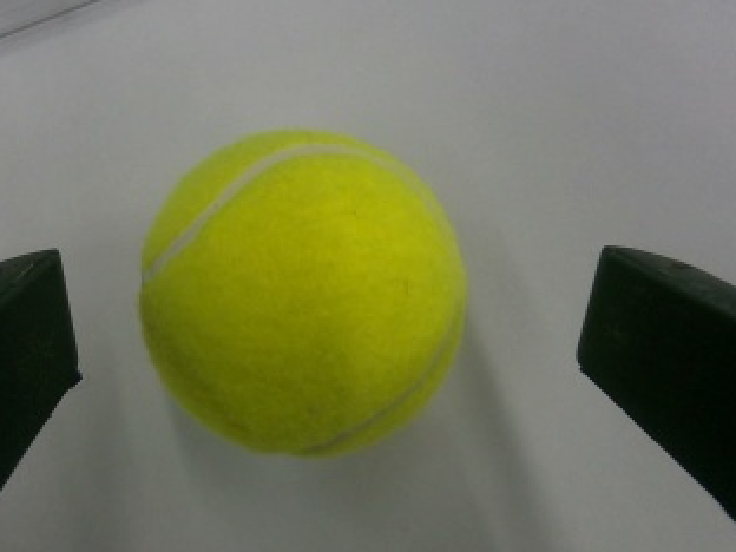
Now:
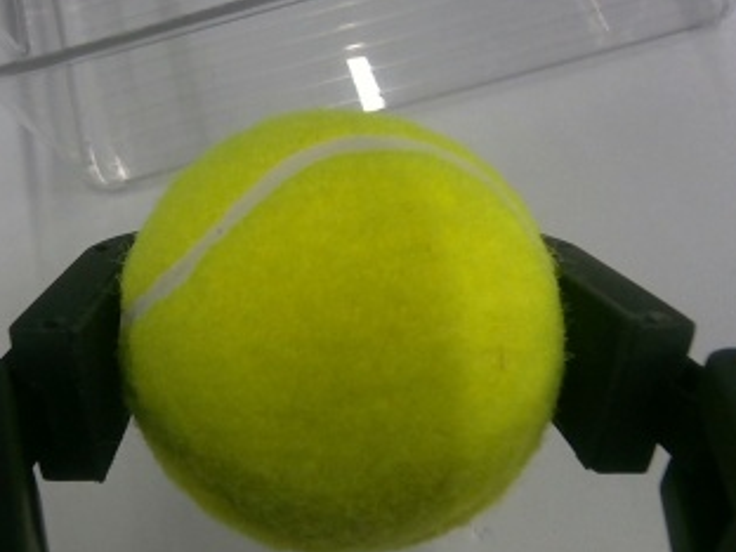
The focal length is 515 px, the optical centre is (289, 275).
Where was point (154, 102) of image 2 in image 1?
out of view
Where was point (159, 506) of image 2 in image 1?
hidden
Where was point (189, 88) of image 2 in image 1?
out of view
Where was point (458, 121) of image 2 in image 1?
out of view
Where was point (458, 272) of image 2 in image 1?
moved
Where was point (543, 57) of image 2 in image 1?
out of view
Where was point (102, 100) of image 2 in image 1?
out of view
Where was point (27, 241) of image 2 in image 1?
out of view
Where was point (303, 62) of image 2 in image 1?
out of view
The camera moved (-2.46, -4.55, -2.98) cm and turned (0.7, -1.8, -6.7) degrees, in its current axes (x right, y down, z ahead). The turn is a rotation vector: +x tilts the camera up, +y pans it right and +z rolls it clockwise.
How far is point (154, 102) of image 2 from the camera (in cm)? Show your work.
Match in image 1: out of view, so can't triangulate
Estimated depth ≈ 20.5 cm
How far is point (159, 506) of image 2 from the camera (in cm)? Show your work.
Match in image 1: hidden, so can't triangulate
Estimated depth ≈ 17.1 cm
